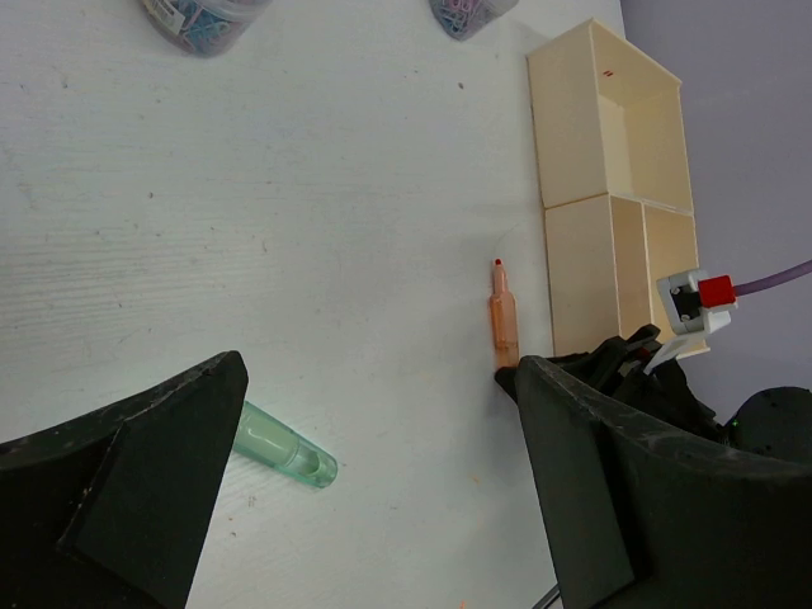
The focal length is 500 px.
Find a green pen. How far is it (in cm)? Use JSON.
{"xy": [267, 440], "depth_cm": 28.5}
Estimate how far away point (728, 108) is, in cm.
66.7
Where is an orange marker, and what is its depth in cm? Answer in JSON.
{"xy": [503, 303], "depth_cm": 44.1}
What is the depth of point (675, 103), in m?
0.612
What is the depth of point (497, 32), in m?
0.488
